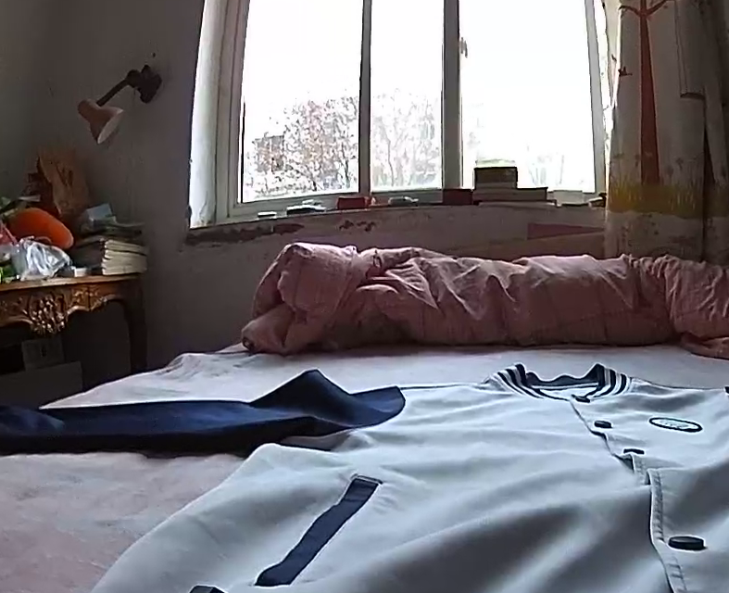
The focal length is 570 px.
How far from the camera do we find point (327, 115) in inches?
71.51

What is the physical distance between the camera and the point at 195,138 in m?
1.756

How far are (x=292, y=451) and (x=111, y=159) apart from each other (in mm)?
1670

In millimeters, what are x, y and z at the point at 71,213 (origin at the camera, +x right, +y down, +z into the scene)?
(-926, -304, 1624)

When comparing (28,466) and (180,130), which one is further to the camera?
(180,130)

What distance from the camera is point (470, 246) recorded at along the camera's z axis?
1.552 meters

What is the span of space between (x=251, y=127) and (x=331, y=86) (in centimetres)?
29.6

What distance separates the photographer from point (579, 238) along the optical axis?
1.490 m

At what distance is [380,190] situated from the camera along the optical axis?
70.14 inches

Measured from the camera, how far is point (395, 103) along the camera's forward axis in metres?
1.776

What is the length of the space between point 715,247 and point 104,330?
1771 millimetres

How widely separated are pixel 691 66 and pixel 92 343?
189.8 cm

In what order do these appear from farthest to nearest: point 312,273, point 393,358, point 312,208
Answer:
point 312,208 > point 312,273 > point 393,358

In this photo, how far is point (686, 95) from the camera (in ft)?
4.136

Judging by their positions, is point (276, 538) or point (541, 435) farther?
point (541, 435)

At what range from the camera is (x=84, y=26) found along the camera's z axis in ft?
5.959

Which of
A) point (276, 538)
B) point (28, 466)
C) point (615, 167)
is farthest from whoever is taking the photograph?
point (615, 167)

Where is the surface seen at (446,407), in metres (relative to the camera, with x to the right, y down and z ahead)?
(0.092, 0.125, 0.630)

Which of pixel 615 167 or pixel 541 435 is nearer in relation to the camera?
pixel 541 435

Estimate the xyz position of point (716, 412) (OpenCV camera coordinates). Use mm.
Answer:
(403, 120, 556)

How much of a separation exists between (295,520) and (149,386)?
668mm

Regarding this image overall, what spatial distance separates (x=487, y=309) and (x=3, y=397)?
4.428ft

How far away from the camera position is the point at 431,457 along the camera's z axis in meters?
0.440
